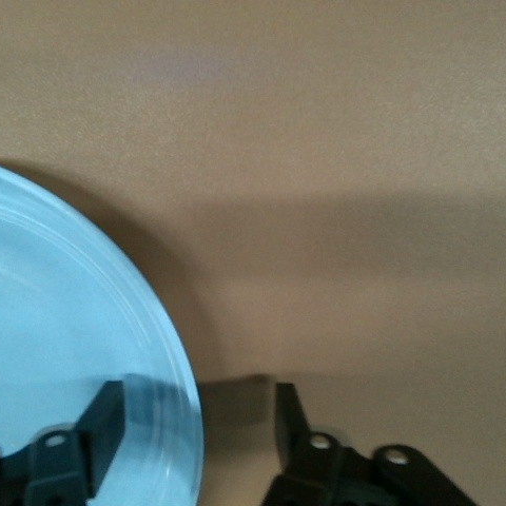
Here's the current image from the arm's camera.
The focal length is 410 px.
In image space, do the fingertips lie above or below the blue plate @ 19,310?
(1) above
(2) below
(2)
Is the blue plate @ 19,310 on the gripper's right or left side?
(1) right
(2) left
(2)
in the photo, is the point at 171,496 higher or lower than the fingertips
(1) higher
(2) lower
(2)
